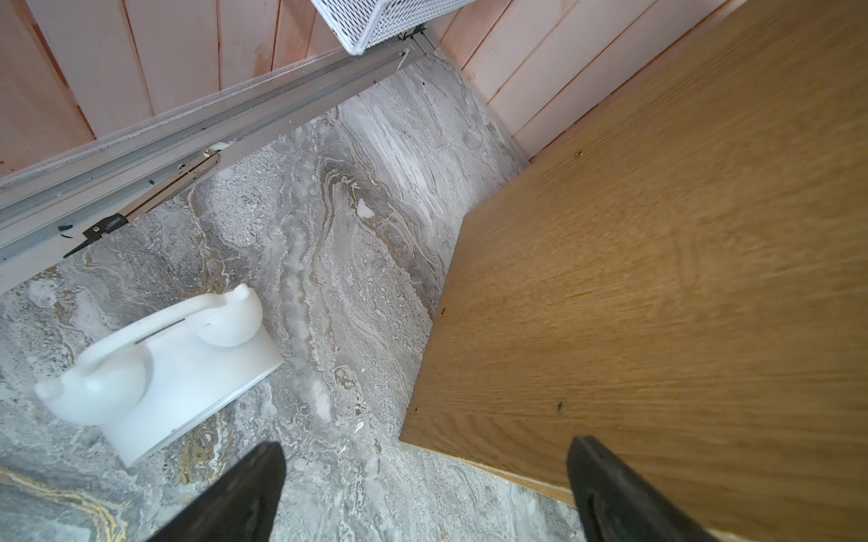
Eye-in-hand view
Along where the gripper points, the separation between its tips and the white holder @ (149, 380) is 4 centimeters.
